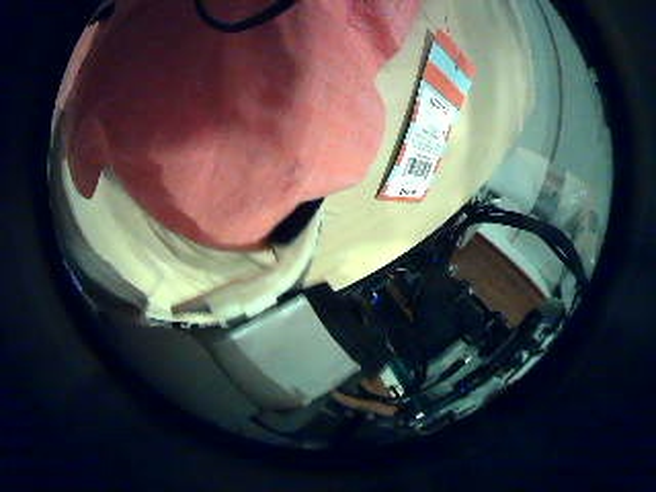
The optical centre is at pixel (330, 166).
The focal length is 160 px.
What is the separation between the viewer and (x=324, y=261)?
0.271 ft

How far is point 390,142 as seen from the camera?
6.5 centimetres

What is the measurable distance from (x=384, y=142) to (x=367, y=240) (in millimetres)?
60

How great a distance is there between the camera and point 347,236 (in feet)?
0.26

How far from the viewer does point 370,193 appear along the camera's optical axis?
72 mm

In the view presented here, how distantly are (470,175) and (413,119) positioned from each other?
0.328ft

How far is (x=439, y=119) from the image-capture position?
7.0 cm

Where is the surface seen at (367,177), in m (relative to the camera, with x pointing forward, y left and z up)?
(0.068, -0.017, -0.005)

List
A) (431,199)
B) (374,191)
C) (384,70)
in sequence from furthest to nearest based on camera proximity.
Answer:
(431,199), (374,191), (384,70)

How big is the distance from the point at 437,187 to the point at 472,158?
0.05 meters

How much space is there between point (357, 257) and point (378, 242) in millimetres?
16

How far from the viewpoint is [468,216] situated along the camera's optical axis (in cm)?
22.9

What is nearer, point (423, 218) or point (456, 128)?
point (456, 128)

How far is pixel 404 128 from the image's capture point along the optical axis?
0.210 ft

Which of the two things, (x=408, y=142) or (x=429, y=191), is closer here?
(x=408, y=142)

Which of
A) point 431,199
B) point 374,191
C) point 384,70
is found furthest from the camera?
point 431,199

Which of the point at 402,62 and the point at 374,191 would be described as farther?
the point at 374,191

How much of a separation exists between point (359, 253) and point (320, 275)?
3.0cm

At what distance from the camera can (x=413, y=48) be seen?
5.1cm

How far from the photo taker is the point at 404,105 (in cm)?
6.0

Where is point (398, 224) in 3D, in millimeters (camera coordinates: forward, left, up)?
(91, -44, -38)

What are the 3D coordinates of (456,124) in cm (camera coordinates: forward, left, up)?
(7.5, -7.6, 2.5)

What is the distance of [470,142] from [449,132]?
0.04 metres
